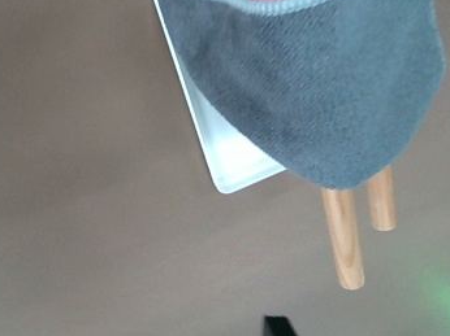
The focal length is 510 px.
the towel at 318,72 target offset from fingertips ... right 74 millimeters, up 84 millimeters, forward 38 millimeters
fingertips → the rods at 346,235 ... 144 millimeters
